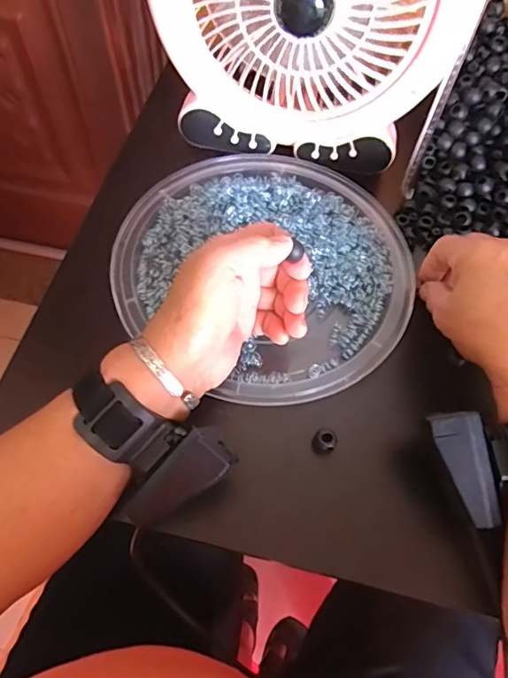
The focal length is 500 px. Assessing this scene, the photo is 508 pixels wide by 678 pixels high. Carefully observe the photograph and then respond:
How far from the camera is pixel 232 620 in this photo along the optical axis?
0.652m

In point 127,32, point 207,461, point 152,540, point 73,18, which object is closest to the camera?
point 207,461

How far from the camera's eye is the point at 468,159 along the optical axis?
43.8 cm

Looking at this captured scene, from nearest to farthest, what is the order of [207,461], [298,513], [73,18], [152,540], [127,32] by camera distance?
[207,461] → [298,513] → [152,540] → [127,32] → [73,18]

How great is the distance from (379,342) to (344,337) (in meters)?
0.026

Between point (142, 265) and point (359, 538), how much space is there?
0.263m

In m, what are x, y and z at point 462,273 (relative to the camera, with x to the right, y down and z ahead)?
(0.139, -0.043, 0.331)

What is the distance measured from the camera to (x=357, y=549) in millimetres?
327

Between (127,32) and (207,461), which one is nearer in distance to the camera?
(207,461)

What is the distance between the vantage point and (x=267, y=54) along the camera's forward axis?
39.7cm

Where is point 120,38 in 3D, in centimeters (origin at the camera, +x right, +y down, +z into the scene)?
(-15.0, -33.9, 56.0)

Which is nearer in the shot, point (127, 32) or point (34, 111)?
point (127, 32)

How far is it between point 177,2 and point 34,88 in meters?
0.641

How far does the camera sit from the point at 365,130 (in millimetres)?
436

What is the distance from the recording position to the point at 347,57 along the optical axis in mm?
390

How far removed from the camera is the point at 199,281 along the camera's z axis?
281mm

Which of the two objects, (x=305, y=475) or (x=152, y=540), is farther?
(x=152, y=540)

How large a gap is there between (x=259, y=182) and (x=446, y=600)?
1.153 feet

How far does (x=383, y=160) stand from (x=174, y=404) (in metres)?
0.303

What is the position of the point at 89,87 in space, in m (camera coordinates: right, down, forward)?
(-0.292, -0.448, 0.883)

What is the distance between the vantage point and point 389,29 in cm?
37.3

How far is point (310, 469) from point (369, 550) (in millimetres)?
66

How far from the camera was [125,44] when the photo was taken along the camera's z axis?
56.8 centimetres
